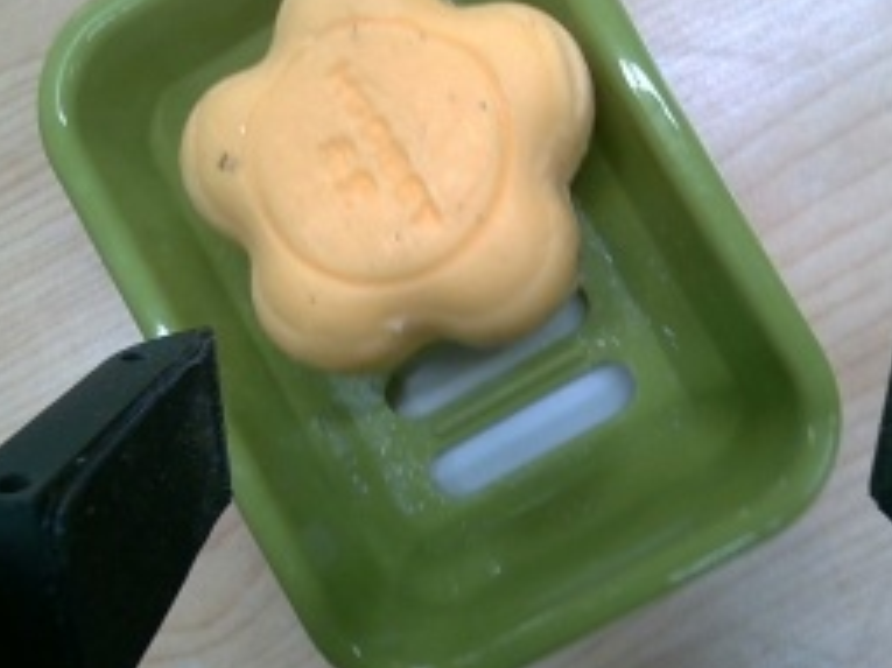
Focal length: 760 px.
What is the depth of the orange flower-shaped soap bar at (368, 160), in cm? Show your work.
Physical span: about 5.9 cm
Edge pixels: (183, 142), (569, 181)
Apparent span = sqrt((569 - 183)^2 + (181 - 142)^2) = 388 px
Depth = focal length * physical span / apparent span = 760 * 5.9 / 388 = 11.6 cm
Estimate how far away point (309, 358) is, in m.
0.115
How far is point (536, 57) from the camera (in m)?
0.109
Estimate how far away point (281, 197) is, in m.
0.111
